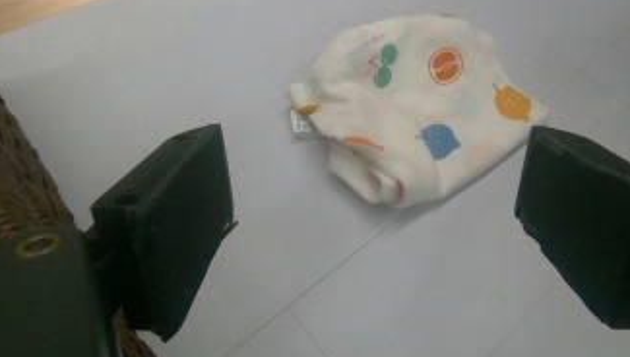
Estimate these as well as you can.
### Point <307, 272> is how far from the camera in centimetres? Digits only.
23.6

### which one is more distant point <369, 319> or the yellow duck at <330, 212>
yellow duck not found

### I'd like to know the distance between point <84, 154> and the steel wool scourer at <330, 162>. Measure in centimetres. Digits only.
not found

